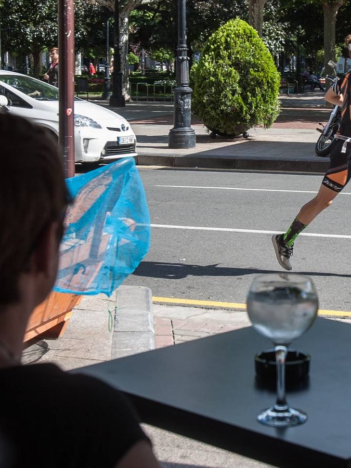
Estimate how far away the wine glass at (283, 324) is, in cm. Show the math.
Opposite edges: (286, 273), (271, 426)
Real size ≈ 36.4 cm
Apparent size = √((286 − 271)² + (426 − 273)²) = 154 px
Focal length ≈ 930 px
Distance = focal length × real size ÷ apparent size = 930 × 36.4 ÷ 154 = 219.8 cm
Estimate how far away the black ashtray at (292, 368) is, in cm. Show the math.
Opposite edges: (254, 366), (310, 366)
Real size ≈ 14.9 cm
Apparent size = 310 − 254 = 56 px
Distance = focal length × real size ÷ apparent size = 930 × 14.9 ÷ 56 = 247.4 cm
